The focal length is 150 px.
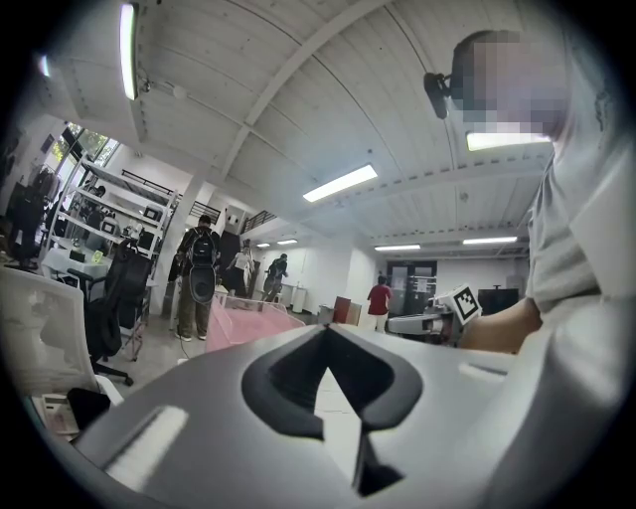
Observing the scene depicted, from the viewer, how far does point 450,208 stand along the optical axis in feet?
7.173

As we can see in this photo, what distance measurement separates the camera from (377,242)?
4294 mm

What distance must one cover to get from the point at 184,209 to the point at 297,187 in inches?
85.80

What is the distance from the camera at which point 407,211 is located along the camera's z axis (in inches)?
106.13

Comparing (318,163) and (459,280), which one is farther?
(459,280)

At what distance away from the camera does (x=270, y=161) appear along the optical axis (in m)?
2.159

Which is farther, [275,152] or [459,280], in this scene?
[459,280]

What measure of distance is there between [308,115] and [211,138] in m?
1.635

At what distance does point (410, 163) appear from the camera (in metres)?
1.651

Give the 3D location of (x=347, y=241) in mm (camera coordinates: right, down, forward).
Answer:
(744, -332, 4117)

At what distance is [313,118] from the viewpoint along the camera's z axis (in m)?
1.372

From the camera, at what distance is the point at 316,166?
213.9 cm

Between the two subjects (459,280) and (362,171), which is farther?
(459,280)

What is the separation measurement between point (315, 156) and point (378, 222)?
2.161 m

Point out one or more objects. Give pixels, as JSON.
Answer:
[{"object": "organizer", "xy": [248, 322]}]

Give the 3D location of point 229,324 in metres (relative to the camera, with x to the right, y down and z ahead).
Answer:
(-0.224, 0.176, 0.314)

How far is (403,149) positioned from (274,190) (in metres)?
2.473

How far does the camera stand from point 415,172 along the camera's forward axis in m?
1.760
